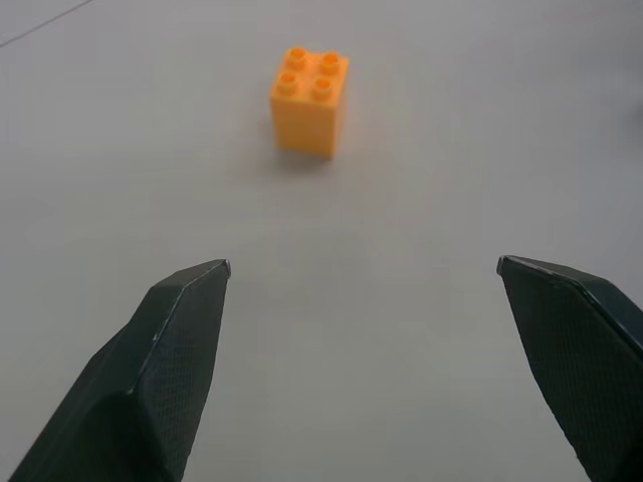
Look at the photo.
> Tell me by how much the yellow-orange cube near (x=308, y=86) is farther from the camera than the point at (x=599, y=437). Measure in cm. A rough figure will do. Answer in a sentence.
It's 12 centimeters deeper.
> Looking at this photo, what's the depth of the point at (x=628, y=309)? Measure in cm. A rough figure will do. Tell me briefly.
About 7 centimeters from the camera.
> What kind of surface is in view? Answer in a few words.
A plain, smooth grey-white surface
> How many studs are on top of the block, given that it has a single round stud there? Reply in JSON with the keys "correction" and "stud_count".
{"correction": "The block has four studs on top, not one.", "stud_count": 4}
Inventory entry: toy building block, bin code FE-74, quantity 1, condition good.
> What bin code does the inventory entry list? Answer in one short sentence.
The bin code listed is FE-74.
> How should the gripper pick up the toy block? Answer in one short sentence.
Close the fingers gently on two opposite flat sides of the block, then lift it straight up.
